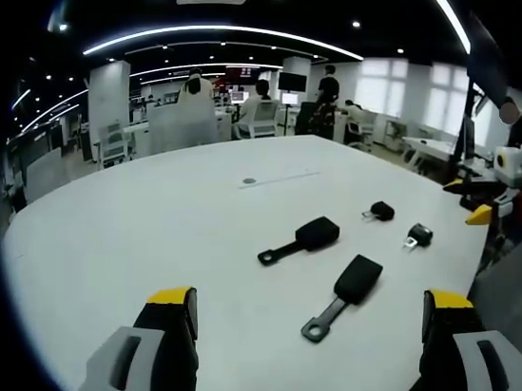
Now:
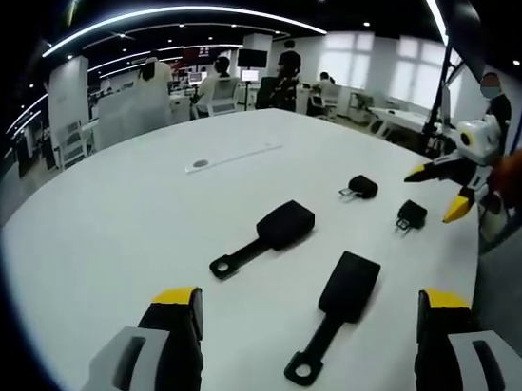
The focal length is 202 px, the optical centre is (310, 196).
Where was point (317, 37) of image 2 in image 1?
[353, 63]
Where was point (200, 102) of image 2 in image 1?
[241, 121]
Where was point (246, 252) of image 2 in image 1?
[285, 250]
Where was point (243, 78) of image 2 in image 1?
[283, 101]
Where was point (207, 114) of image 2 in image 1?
[249, 134]
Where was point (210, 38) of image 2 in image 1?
[251, 58]
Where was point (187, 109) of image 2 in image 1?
[229, 127]
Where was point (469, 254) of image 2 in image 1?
[468, 271]
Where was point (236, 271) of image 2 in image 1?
[277, 262]
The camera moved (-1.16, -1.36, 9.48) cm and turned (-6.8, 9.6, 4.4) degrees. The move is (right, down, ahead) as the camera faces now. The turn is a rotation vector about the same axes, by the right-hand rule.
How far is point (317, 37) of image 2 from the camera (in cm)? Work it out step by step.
Same point in image 1: (353, 63)
Lens distortion: too large to triangulate
Estimated depth ≈ 403.8 cm
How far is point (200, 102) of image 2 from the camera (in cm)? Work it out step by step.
Same point in image 1: (241, 121)
Lens distortion: too large to triangulate
Estimated depth ≈ 219.6 cm
